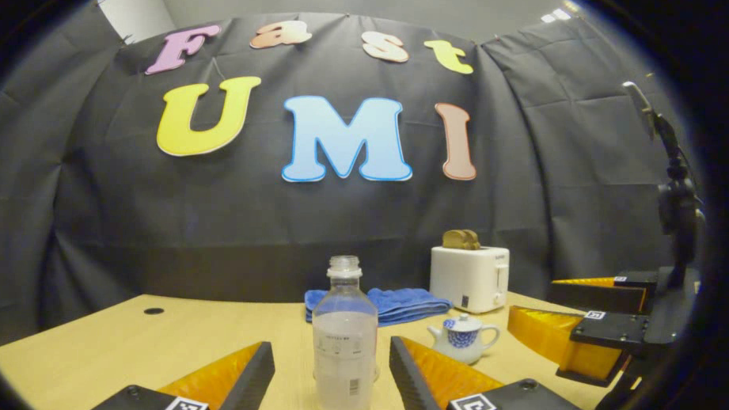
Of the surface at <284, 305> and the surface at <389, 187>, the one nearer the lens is the surface at <284, 305>.
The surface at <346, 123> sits 73 centimetres from the camera.
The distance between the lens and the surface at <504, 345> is 33 centimetres.
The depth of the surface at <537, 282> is 73 centimetres.
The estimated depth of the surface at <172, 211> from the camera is 58 centimetres.
